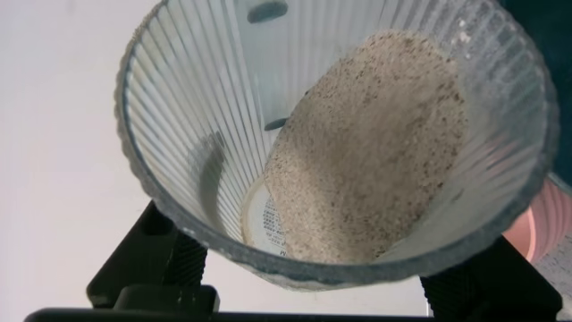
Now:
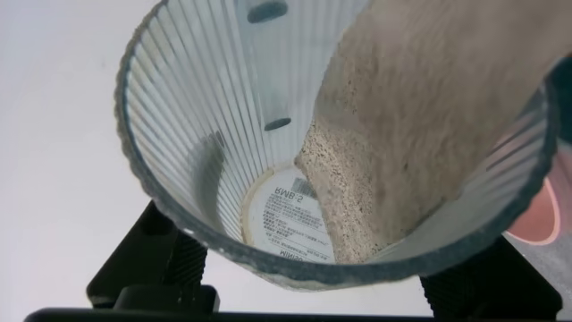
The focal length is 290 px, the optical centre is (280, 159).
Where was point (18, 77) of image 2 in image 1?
out of view
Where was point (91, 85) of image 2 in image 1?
[48, 28]
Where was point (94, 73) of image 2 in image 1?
[54, 14]
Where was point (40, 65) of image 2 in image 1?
out of view
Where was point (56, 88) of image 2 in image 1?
out of view
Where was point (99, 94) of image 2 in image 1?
[57, 41]
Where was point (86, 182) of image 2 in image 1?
[17, 144]
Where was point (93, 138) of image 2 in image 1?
[38, 93]
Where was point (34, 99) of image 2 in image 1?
out of view
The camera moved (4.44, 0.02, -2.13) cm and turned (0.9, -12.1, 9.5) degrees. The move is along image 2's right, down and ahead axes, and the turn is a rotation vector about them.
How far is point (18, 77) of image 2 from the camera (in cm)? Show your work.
Same point in image 1: out of view, so can't triangulate
Depth by eye ≈ 32.0 cm
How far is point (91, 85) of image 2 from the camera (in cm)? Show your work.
Same point in image 1: (48, 28)
Lens distortion: small
With the camera's turn undone = (48, 28) rotated by (-0.9, 12.1, -9.5) degrees = (121, 80)
Disparity in x = 121 − 91 = 30 px
Pixels from centre = 121 − 280 = -159 px
Depth = (focal length × move right − pixels from centre × move ahead) / disparity = (290 × 4.44 − (-159) × (-2.13)) / 30 = (1287.6 − 338.67) / 30 = 948.93 / 30 = 31.6 cm
